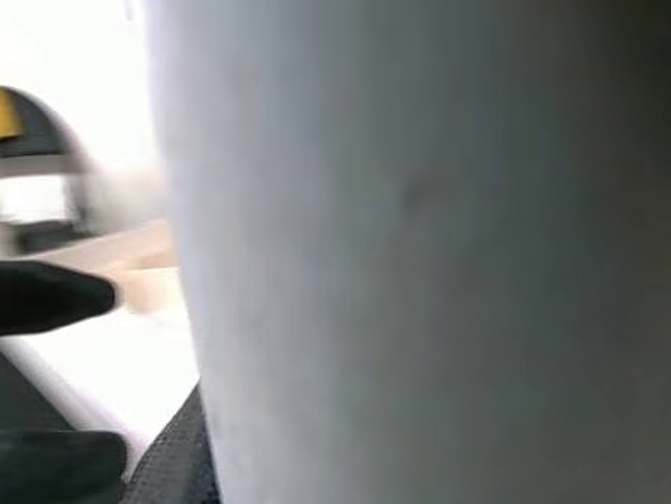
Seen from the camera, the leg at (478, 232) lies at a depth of 45 mm.
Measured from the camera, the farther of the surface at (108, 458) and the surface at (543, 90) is the surface at (108, 458).
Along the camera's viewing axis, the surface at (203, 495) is 67 mm out.
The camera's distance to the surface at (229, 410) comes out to 63 mm.
